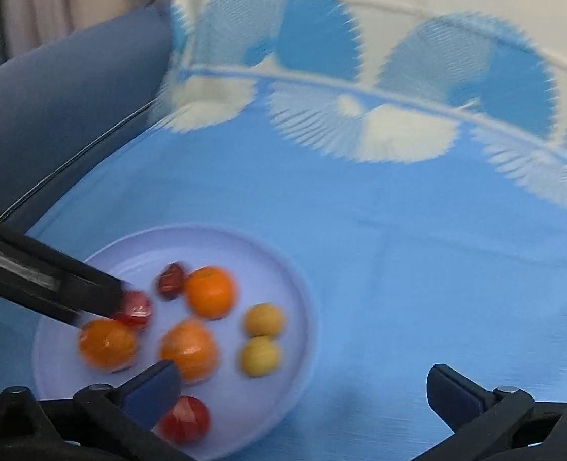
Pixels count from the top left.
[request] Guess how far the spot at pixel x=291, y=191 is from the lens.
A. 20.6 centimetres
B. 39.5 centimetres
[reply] B. 39.5 centimetres
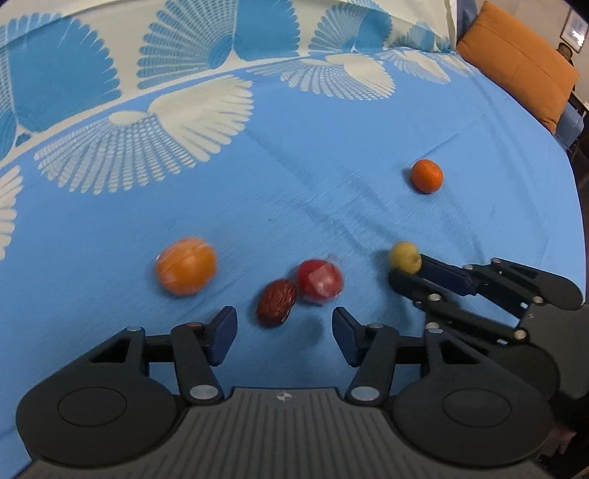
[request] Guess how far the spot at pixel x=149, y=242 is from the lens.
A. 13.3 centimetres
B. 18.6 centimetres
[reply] B. 18.6 centimetres
